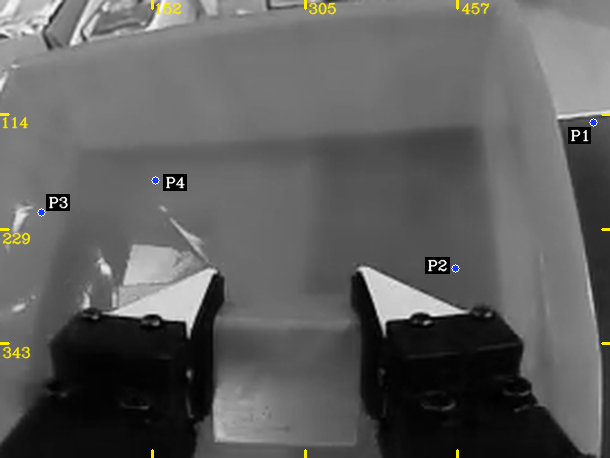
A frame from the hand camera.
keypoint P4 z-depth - 218 mm.
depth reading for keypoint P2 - 170 mm.
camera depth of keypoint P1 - 179 mm.
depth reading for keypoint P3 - 217 mm.
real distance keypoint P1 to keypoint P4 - 203 mm.
